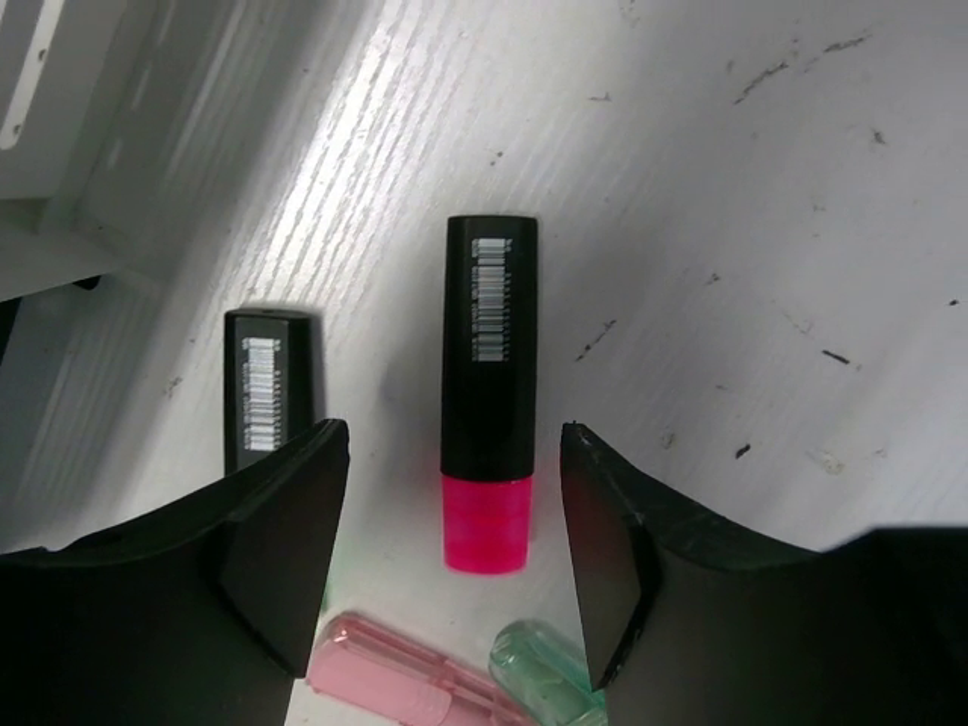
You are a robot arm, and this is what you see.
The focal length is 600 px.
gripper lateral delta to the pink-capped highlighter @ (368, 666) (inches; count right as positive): -1
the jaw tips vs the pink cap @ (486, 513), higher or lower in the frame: higher
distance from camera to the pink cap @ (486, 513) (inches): 7
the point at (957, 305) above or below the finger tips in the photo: above
